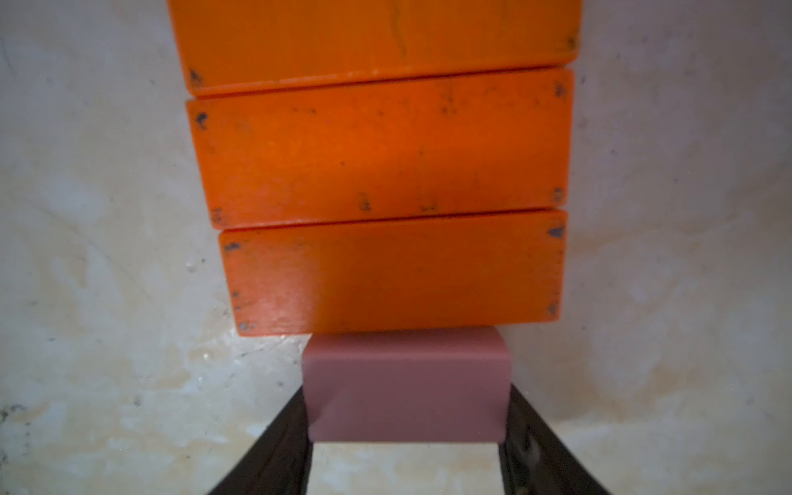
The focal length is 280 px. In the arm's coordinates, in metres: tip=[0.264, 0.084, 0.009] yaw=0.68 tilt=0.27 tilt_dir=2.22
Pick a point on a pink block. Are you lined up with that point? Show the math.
Pink block: pixel (407, 386)
Spot straight below the gripper: (398, 403)
Gap right in the picture ≈ 0.003 m
Gap up in the picture ≈ 0.016 m
Picture right, in the arm's axes = (cos(yaw), sin(yaw)) = (cos(0.68), sin(0.68)) = (0.778, 0.629)
Picture up, in the arm's axes = (-sin(yaw), cos(yaw)) = (-0.629, 0.778)
Move = gap right × picture right + gap up × picture up = 0.003 × (0.778, 0.629) + 0.016 × (-0.629, 0.778) = (-0.008, 0.014) m
Goal = tip + move = (0.264, 0.084) + (-0.008, 0.014) = (0.256, 0.098) m
Length of the move = √((-0.008)² + 0.014²) = 0.016 m
Lined up (within 0.02 m)? 0.016 < 0.02, so yes
